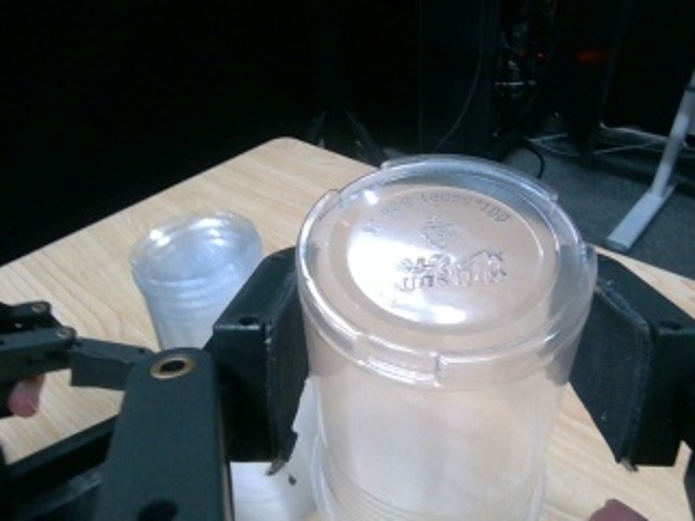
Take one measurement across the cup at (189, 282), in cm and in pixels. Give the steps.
Real size ≈ 4.6 cm
Opposite edges: (144, 299), (260, 256)
Size in pixels = √((260 − 144)² + (299 − 256)²) = 124 px
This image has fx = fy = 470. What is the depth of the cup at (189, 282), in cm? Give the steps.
Distance from the camera = focal length × real size ÷ size in pixels = 470 × 4.6 ÷ 124 = 17.4 cm
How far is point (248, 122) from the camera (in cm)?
138.4
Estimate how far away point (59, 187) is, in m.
1.034
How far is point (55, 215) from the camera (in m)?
1.051
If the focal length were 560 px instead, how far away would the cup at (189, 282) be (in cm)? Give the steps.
Distance from the camera = focal length × real size ÷ size in pixels = 560 × 4.6 ÷ 124 = 20.8 cm
